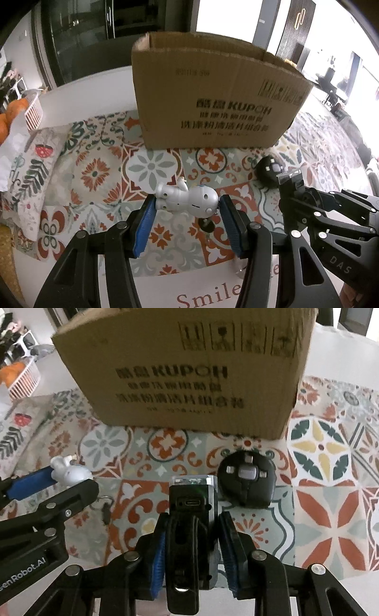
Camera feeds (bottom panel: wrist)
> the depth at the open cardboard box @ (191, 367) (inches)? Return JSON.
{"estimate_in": 6}
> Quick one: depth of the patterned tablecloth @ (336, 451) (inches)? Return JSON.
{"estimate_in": 7}
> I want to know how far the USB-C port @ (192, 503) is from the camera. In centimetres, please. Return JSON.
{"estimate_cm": 11}
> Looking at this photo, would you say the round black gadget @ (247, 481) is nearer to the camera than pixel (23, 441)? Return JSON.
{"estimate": true}
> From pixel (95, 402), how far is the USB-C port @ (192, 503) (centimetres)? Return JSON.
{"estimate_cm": 19}
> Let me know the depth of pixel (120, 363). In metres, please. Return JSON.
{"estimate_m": 0.16}
